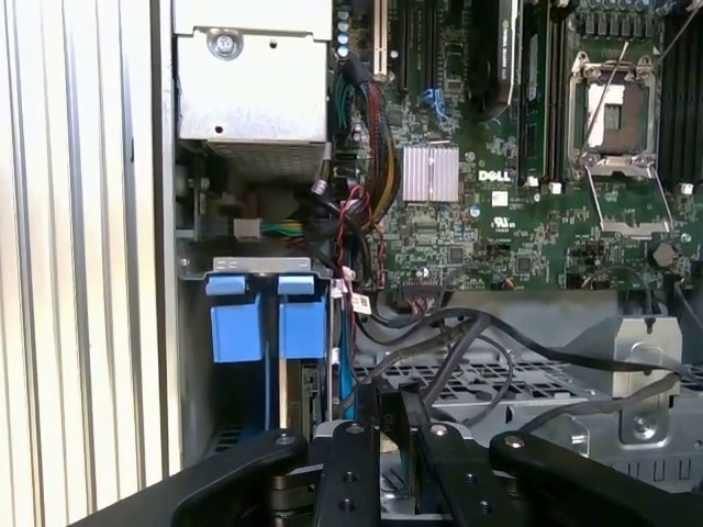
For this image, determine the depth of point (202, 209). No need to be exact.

21 cm

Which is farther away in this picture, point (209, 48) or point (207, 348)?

point (207, 348)

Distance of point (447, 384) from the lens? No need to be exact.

31 cm

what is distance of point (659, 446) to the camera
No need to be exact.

29 cm

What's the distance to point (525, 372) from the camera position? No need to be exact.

33 cm

